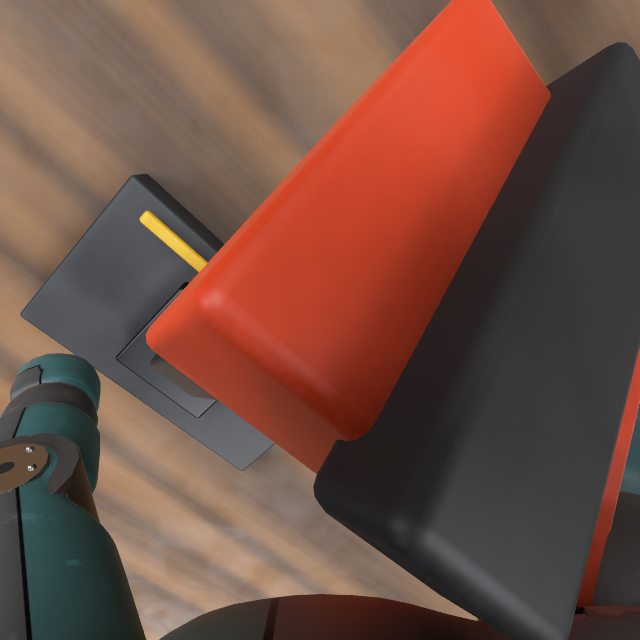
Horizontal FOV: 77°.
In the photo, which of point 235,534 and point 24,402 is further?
point 235,534

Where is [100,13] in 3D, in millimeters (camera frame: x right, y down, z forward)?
(-88, -123, 161)

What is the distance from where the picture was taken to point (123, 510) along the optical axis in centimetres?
26.2

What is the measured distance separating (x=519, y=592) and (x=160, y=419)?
240 mm

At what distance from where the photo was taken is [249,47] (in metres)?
0.168

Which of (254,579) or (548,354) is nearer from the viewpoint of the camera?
(548,354)

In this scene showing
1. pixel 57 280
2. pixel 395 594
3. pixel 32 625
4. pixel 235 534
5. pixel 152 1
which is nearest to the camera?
pixel 32 625

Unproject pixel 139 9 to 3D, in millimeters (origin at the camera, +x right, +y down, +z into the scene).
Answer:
(-72, -125, 161)

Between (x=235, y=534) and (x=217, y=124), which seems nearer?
(x=217, y=124)

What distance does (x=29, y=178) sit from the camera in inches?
7.21

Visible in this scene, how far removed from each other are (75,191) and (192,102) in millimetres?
69

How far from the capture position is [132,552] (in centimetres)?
27.6

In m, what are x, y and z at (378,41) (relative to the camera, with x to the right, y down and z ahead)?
(0.025, -0.117, 0.169)

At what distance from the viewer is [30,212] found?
18.9 cm

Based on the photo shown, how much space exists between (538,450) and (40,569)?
0.093m

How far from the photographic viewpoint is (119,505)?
0.260 m

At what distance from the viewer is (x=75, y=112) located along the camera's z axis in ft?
0.570

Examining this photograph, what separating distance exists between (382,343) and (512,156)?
0.091 feet

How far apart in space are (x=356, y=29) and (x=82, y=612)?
0.206 m

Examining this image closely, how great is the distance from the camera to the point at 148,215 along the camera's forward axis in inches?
6.45

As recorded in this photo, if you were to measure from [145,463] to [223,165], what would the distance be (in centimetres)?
18.3

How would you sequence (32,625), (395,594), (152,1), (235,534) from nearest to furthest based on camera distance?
(32,625), (152,1), (235,534), (395,594)

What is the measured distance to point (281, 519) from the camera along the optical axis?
0.271m
